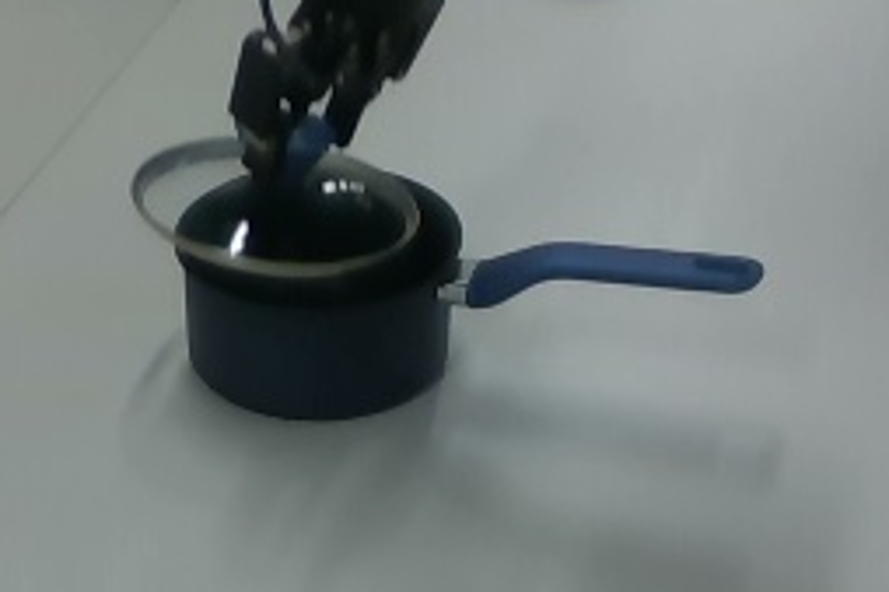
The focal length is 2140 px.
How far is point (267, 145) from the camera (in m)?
1.188
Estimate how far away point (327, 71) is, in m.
1.154
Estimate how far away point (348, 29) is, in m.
1.147
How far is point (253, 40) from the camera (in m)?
1.129
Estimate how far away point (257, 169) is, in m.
1.202
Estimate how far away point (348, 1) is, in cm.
111.3
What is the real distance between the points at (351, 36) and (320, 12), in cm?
3.0
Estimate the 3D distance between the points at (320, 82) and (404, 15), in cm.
6.1
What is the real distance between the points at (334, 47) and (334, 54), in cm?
0.4
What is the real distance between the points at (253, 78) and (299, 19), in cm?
3.9
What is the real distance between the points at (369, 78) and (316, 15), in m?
0.087
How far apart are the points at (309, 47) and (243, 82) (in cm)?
4.1
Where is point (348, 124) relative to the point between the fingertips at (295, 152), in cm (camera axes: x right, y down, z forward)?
3.1, -1.7, 0.3
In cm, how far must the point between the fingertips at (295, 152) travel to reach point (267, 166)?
3.8
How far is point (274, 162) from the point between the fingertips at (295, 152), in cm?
3.9
